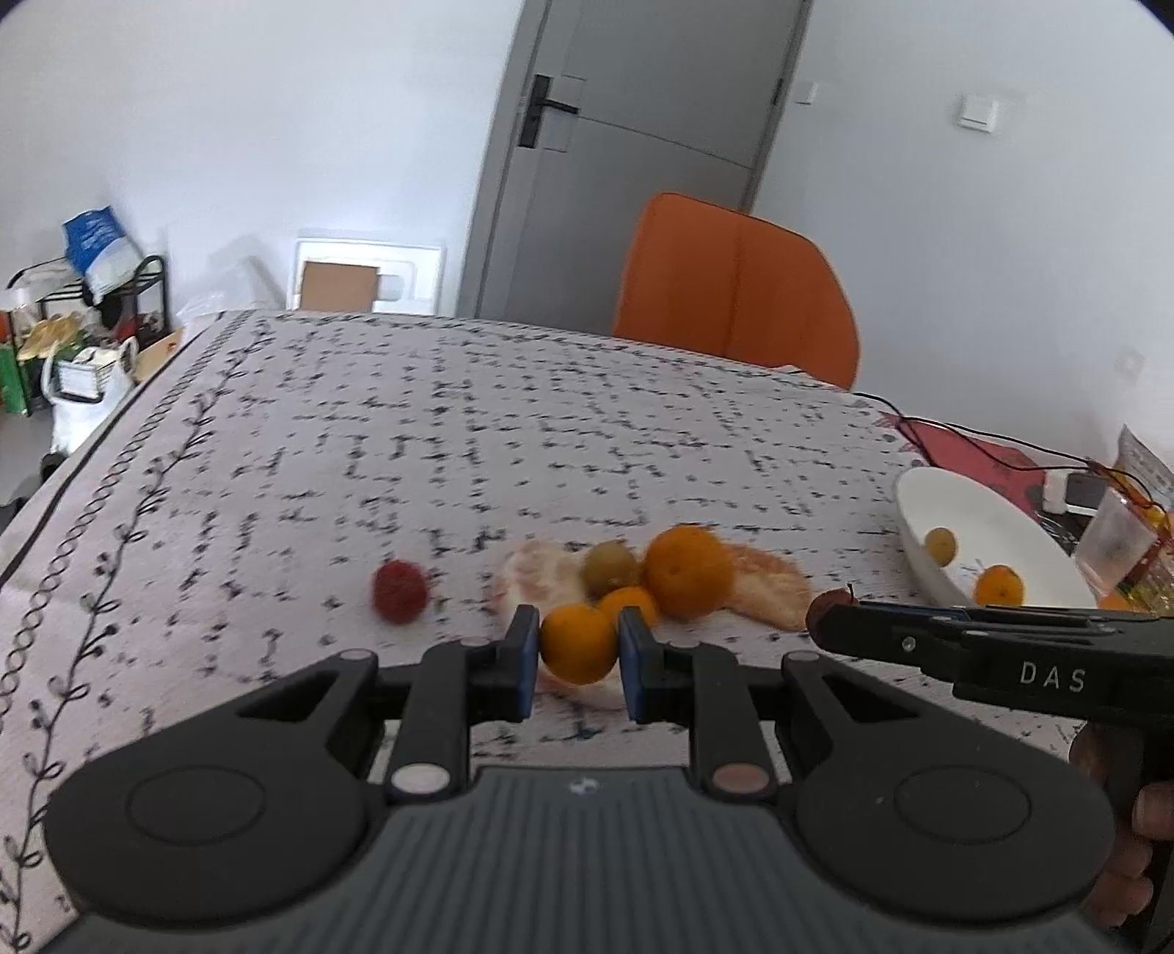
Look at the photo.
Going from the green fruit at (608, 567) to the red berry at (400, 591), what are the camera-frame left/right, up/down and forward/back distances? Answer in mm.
81 left; 6 down; 33 back
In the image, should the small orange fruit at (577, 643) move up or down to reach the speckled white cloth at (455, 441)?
up
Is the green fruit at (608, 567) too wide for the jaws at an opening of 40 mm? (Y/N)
N
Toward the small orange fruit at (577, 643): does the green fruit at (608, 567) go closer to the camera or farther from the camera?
closer
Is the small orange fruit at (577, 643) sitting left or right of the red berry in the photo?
right
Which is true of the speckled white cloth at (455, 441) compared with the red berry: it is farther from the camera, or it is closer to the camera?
farther
